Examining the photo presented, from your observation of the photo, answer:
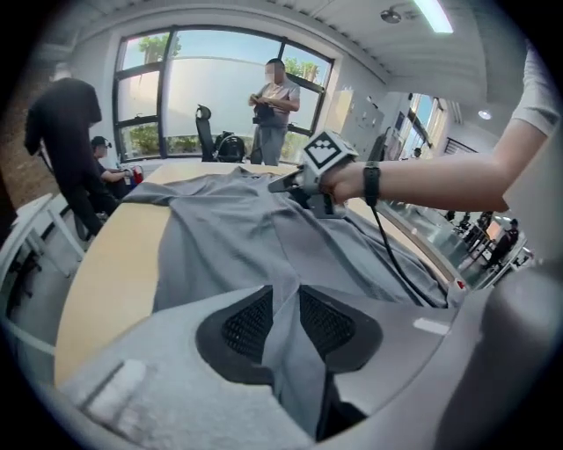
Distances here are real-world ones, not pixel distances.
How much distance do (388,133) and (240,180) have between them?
3.323 m

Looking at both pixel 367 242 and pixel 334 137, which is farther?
pixel 367 242

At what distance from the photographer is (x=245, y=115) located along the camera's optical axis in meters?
1.721

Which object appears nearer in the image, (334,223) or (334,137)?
(334,137)

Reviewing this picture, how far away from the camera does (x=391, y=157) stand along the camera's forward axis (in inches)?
86.02

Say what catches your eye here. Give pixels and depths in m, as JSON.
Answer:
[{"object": "office chair", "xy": [207, 132], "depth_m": 1.204}, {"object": "person", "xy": [274, 105], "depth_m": 1.024}, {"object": "shirt", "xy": [229, 237], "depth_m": 0.239}]

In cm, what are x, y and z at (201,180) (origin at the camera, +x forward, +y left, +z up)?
(41.2, 28.4, 14.4)

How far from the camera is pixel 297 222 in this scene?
338 mm

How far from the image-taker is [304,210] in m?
0.370

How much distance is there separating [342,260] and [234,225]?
243 millimetres

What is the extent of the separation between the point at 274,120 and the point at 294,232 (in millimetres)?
1361

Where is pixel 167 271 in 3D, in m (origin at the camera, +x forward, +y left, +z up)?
(0.159, 0.177, -0.077)

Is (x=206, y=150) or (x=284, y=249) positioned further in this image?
(x=206, y=150)

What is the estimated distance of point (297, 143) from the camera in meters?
2.348

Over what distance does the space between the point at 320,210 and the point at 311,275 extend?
0.418 feet

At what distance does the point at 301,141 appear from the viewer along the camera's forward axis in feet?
7.643

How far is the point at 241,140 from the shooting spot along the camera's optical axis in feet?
4.139

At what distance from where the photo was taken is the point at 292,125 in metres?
2.006
